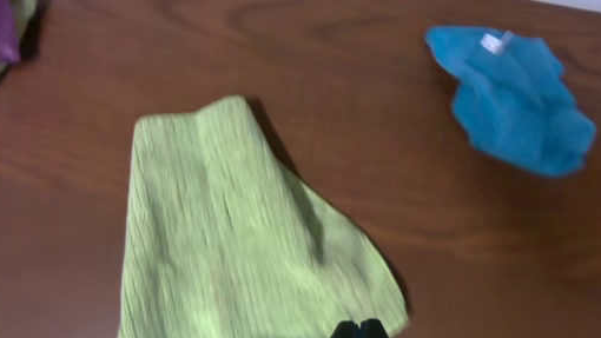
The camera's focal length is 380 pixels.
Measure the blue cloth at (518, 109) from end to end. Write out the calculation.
Real span ≈ 19.8 cm
Opposite edges: (474, 27), (554, 176)
Apparent span = sqrt((554 - 474)^2 + (176 - 27)^2) = 169 px
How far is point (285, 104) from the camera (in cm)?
43.9
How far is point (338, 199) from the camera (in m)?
0.411
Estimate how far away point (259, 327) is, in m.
0.367
